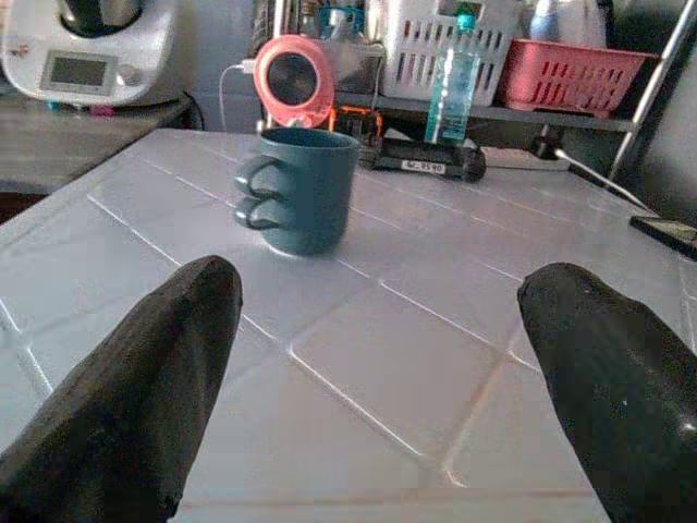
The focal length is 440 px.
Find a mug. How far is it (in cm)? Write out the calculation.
Position in the image: (306, 166)
Edges: (234, 179), (349, 199)
Size in pixels = sqrt((349 - 234)^2 + (199 - 179)^2) = 117 px
Real size ≈ 8.7 cm
Distance from the camera = focal length * real size / size in pixels = 440 * 8.7 / 117 = 32.7 cm
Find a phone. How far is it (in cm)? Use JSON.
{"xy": [671, 233], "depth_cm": 50.1}
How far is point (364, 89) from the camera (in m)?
0.79
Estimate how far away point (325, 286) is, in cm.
32.6
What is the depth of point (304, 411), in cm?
21.6
